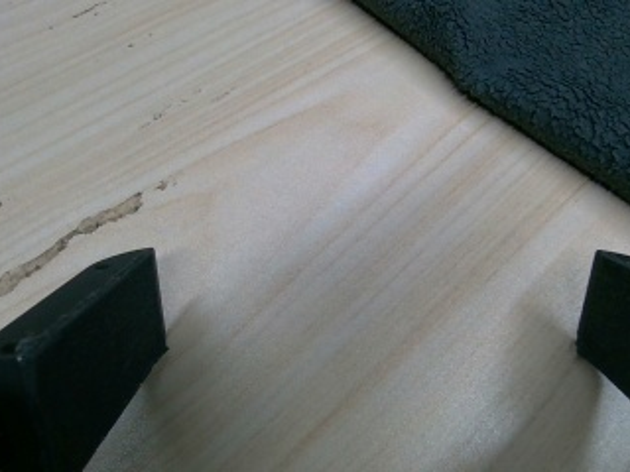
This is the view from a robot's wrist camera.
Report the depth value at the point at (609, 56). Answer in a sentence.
It's about 0.124 metres away.
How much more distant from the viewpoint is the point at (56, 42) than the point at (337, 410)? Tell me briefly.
By about 0.053 metres.
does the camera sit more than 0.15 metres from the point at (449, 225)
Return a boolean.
false
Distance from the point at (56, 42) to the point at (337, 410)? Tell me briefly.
Somewhere around 0.146 metres.
